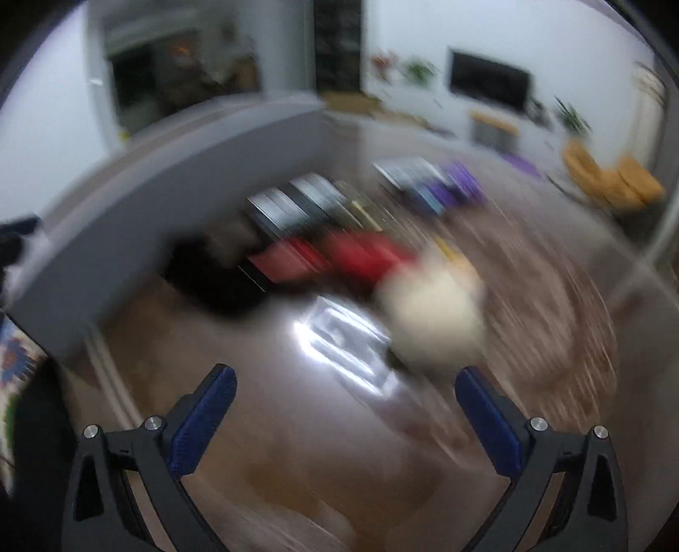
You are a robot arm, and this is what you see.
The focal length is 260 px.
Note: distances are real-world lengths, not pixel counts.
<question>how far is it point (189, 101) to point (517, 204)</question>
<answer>~534.9 centimetres.</answer>
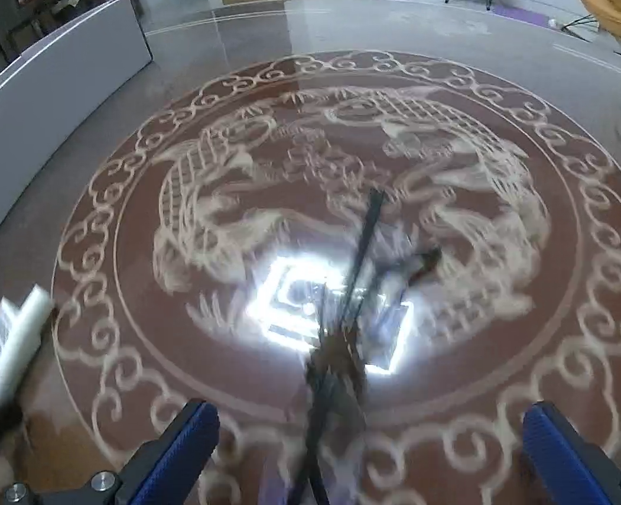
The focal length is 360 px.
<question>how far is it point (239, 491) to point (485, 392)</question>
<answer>~8.0 centimetres.</answer>
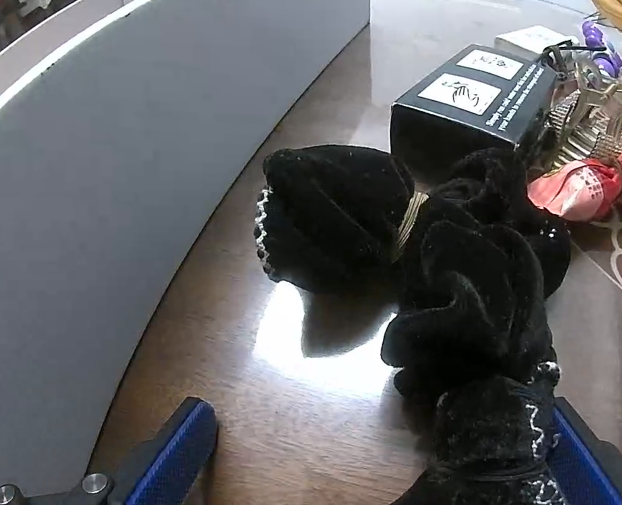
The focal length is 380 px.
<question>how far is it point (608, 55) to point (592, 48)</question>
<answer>~1.9 centimetres.</answer>
